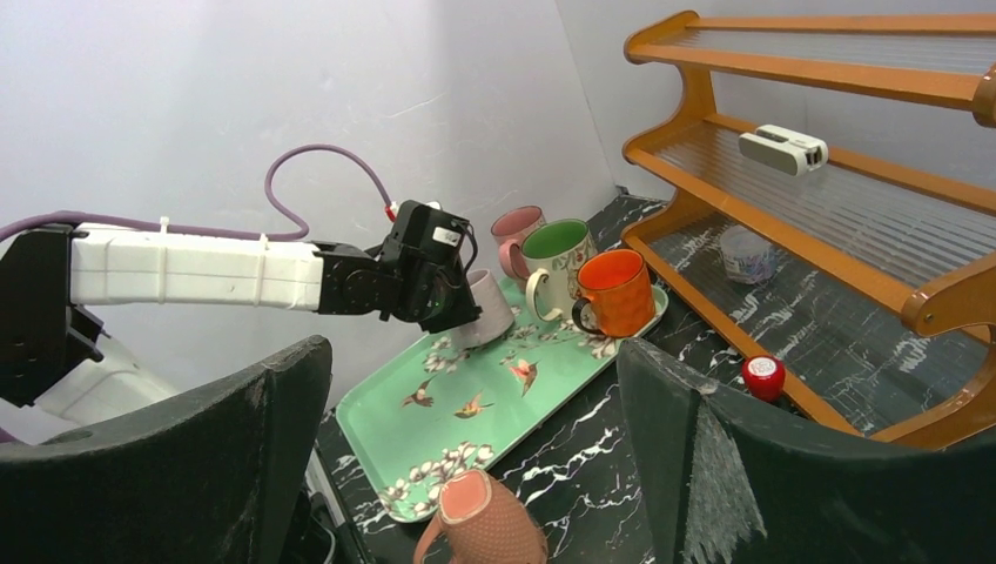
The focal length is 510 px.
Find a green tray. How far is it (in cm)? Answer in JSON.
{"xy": [419, 440], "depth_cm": 66.1}
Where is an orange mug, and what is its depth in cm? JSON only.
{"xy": [613, 276], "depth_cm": 66.5}
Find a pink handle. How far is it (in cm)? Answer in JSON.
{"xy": [510, 249], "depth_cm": 75.0}
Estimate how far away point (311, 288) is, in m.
0.454
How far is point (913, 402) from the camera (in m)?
0.451
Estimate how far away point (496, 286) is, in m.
0.758
